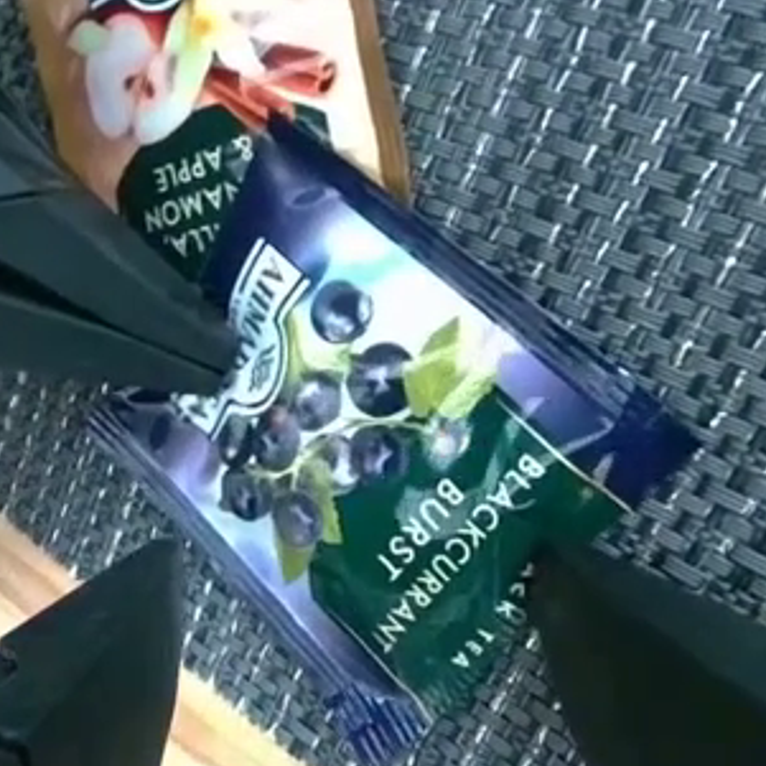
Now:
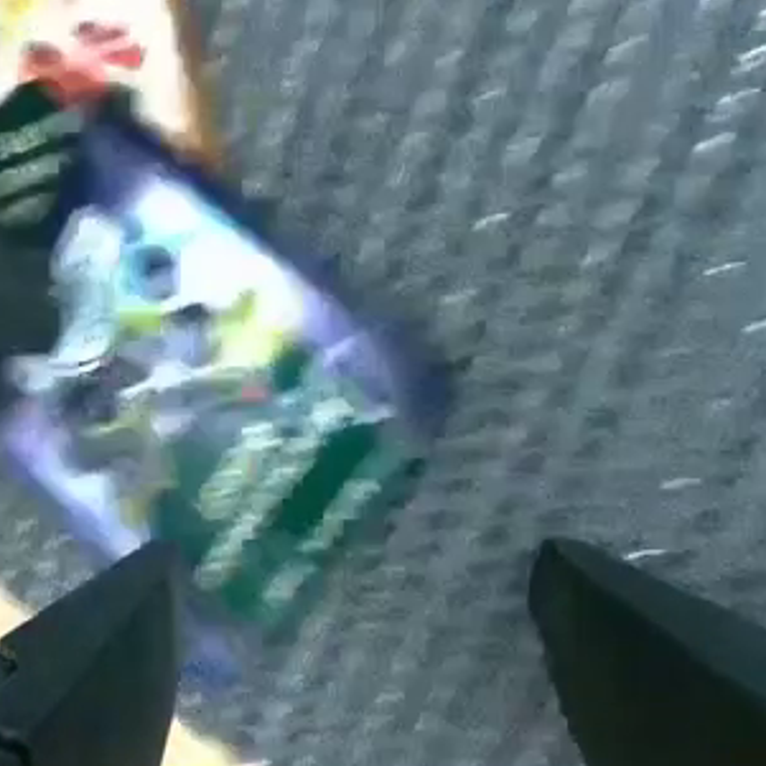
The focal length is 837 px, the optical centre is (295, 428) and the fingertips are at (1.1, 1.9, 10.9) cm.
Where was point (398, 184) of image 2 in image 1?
[618, 220]
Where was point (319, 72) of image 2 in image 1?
[528, 96]
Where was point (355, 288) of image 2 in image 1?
[561, 328]
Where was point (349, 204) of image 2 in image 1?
[555, 244]
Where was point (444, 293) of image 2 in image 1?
[670, 343]
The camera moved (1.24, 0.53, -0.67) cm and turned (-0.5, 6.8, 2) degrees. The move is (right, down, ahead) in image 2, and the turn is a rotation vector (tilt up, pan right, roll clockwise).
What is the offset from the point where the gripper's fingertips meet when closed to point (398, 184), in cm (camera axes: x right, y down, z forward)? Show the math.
Match in image 1: (618, 220)
Lens distortion: small
With the camera's turn undone = (618, 220) rotated by (0.5, -6.8, -2) degrees = (502, 211)
Parallax in x = 502 - 398 = 104 px
Pixels from centre = 502 - 295 = 207 px
Depth = (focal length × move right - pixels from centre × move ahead) / parallax = (837 × 1.24 - 207 × (-0.67)) / 104 = (1037.88 - (-138.69)) / 104 = 1176.57 / 104 = 11.3 cm
Right of the camera = (x - centre x) × depth / focal length = (398 - 295) × 11.3 / 837 = 1.4 cm
Down from the camera = (y - centre y) × depth / focal length = (184 - 428) × 11.3 / 837 = -3.3 cm
Offset = (right, down, depth) - fingertips = (1.4, -3.3, 11.3) - (1.1, 1.9, 10.9) = (0.3, -5.2, 0.4) cm
Between the fingers? no
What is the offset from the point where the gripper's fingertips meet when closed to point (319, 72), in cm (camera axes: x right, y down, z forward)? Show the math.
Match in image 1: (528, 96)
Lens distortion: small
With the camera's turn undone = (528, 96) rotated by (0.5, -6.8, -2) degrees = (413, 90)
Parallax in x = 413 - 319 = 94 px
Pixels from centre = 413 - 295 = 118 px
Depth = (focal length × move right - pixels from centre × move ahead) / parallax = (837 × 1.24 - 118 × (-0.67)) / 94 = (1037.88 - (-79.06)) / 94 = 1116.94 / 94 = 11.9 cm
Right of the camera = (x - centre x) × depth / focal length = (319 - 295) × 11.9 / 837 = 0.3 cm
Down from the camera = (y - centre y) × depth / focal length = (72 - 428) × 11.9 / 837 = -5.1 cm
Offset = (right, down, depth) - fingertips = (0.3, -5.1, 11.9) - (1.1, 1.9, 10.9) = (-0.8, -7.0, 1.0) cm
Between the fingers? no
